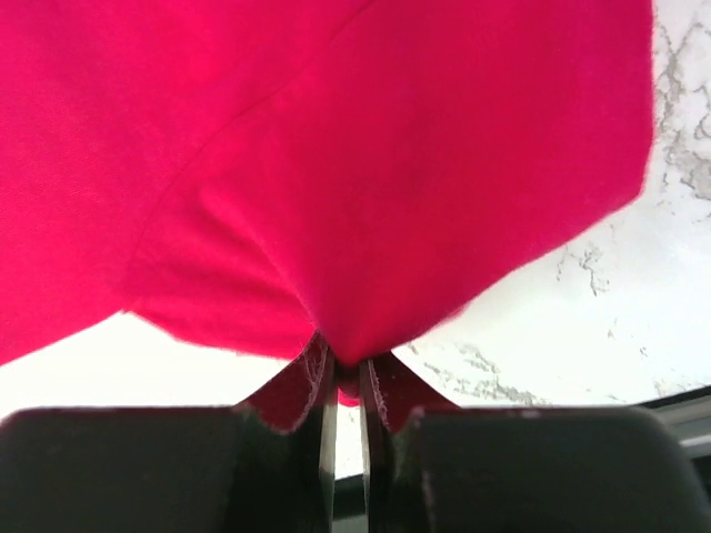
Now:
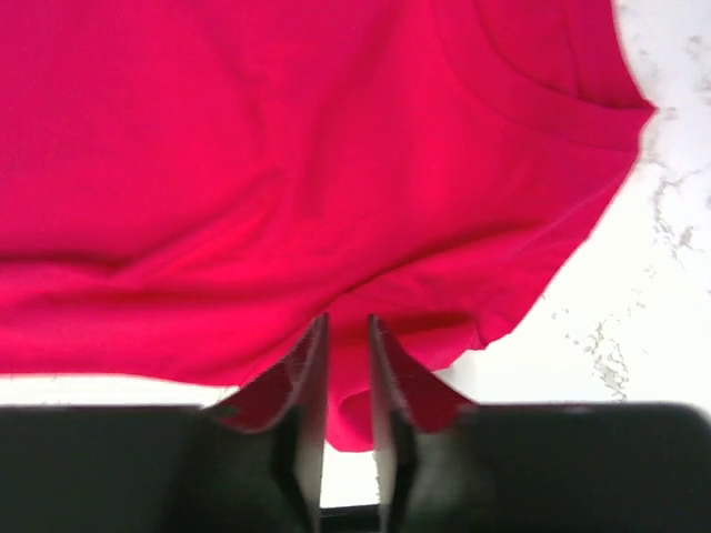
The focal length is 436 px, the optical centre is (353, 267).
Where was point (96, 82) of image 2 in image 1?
out of view
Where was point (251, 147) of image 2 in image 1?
out of view
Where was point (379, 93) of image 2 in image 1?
out of view
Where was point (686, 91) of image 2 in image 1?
out of view
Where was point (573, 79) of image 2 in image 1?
out of view
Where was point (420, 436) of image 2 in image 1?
on the gripper
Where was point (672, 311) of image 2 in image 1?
out of view
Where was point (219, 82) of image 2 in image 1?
out of view
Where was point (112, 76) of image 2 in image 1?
out of view
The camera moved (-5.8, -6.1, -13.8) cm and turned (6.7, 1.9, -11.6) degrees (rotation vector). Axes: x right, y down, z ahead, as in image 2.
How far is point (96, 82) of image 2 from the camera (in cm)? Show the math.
Same point in image 1: out of view, so can't triangulate
Estimated depth: about 26.0 cm
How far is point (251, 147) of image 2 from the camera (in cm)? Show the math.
Same point in image 1: out of view, so can't triangulate
Estimated depth: about 25.8 cm
